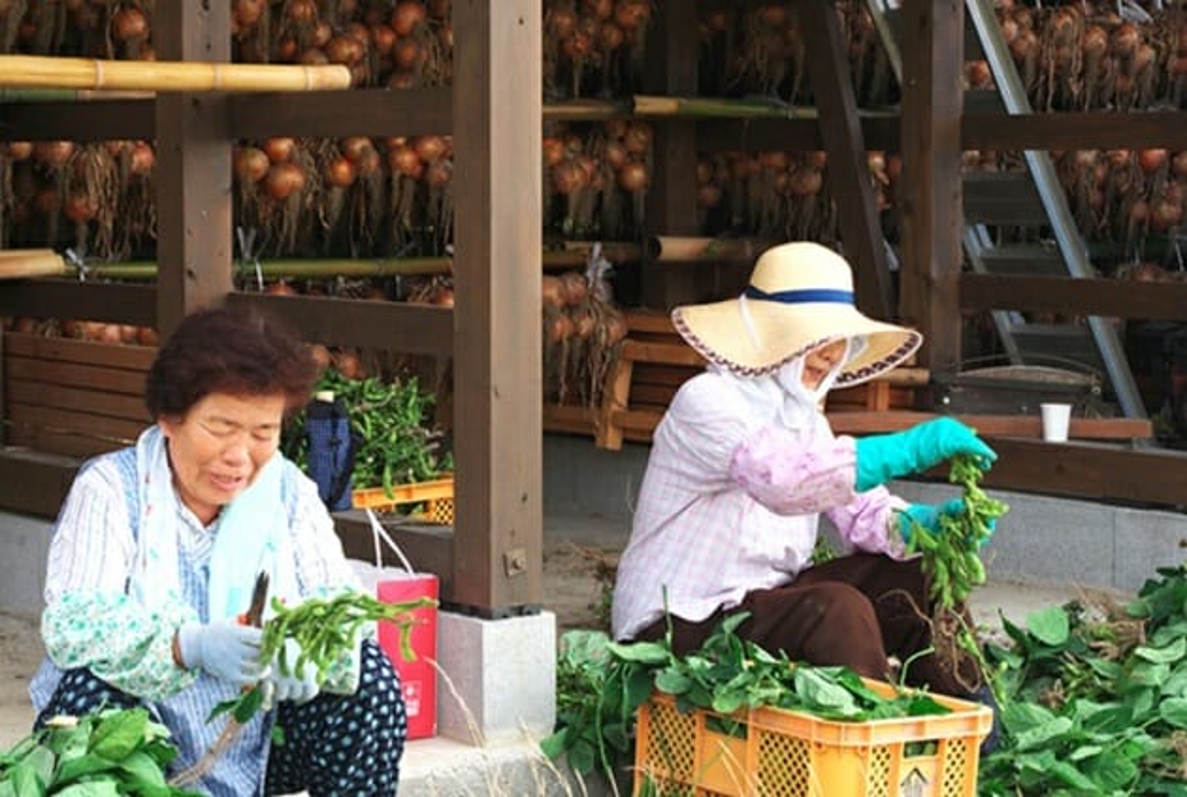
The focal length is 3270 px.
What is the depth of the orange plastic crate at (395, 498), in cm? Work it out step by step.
Endpoints: (352, 500), (453, 500)
Physical span ≈ 32.9 cm
Span in pixels = 453 - 352 = 101 px
Distance = focal length · physical span / span in pixels = 3270 · 32.9 / 101 = 1065.2 cm
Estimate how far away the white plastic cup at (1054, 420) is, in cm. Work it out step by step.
Endpoints: (1056, 402), (1056, 443)
Physical span ≈ 14.9 cm
Span in pixels = 443 - 402 = 41 px
Distance = focal length · physical span / span in pixels = 3270 · 14.9 / 41 = 1188.4 cm
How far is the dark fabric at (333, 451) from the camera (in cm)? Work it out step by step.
Endpoints: (327, 390), (334, 512)
Physical span ≈ 34.2 cm
Span in pixels = √((334 - 327)² + (512 - 390)²) = 122 px
Distance = focal length · physical span / span in pixels = 3270 · 34.2 / 122 = 916.7 cm
